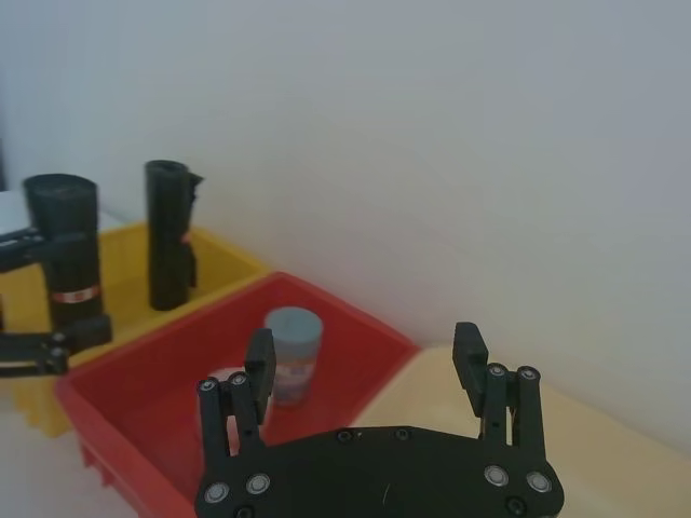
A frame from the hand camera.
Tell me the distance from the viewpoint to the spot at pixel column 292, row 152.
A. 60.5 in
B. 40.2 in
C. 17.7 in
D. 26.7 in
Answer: C
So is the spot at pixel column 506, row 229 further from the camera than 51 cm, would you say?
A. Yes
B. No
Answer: B
